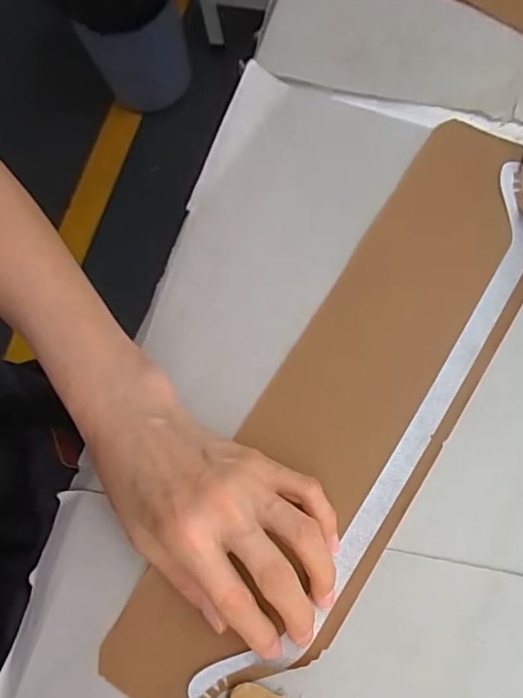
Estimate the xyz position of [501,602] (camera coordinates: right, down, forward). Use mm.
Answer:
(130, 137, 246)

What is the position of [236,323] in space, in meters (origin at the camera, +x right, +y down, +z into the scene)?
(-0.013, -0.010, 0.341)

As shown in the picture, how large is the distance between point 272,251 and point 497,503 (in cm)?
21.4

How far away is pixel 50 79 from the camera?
1651 millimetres

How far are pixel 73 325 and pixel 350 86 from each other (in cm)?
25.6

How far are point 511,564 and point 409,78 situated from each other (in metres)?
0.33

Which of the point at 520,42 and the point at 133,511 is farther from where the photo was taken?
the point at 520,42

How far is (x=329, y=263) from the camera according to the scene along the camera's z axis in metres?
0.36

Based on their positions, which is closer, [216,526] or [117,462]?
[216,526]

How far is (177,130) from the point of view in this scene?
1.56 meters

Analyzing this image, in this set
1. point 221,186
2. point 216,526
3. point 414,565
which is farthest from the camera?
point 221,186

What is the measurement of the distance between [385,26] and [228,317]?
0.25 m

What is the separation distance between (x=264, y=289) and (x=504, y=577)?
22.7 cm

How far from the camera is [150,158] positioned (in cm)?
154.7

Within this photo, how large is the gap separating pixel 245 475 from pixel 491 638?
0.516 feet

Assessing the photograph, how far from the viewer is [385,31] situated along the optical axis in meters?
0.43

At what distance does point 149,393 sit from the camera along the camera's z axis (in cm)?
28.9

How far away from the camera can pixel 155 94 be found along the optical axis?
60.93 inches

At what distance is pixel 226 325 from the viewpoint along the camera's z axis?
0.34 metres

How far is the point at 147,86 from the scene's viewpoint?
1.53 metres

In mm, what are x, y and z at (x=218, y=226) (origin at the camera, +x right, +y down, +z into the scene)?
(-25, -72, 376)

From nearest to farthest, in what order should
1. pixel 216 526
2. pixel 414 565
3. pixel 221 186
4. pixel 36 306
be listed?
pixel 216 526 < pixel 414 565 < pixel 36 306 < pixel 221 186

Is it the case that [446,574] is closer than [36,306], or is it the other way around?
[446,574]
